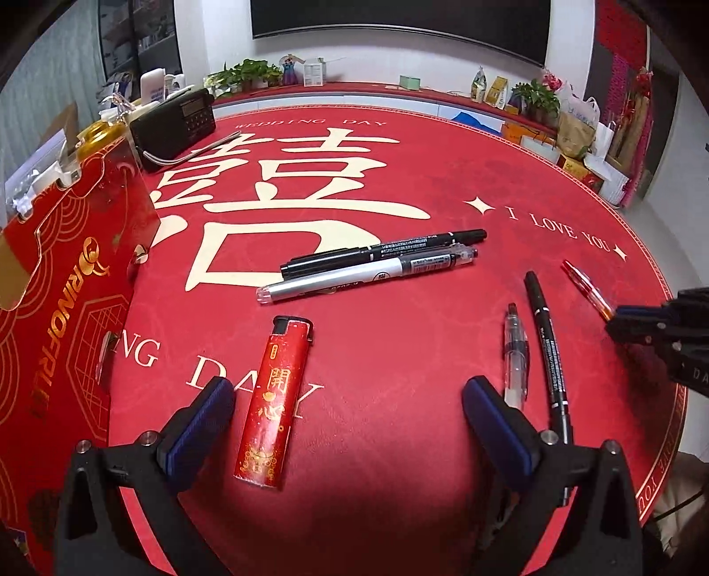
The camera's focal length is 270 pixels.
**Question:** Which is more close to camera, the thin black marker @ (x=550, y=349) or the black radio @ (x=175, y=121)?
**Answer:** the thin black marker

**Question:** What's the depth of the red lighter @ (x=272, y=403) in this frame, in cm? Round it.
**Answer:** about 10 cm

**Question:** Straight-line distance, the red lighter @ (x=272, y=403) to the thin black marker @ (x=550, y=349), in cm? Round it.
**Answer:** about 14 cm

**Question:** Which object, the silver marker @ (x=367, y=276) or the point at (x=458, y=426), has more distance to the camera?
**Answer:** the silver marker @ (x=367, y=276)

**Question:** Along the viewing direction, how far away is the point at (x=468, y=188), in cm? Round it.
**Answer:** about 22 cm

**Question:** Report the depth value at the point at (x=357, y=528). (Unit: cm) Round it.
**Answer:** about 8 cm

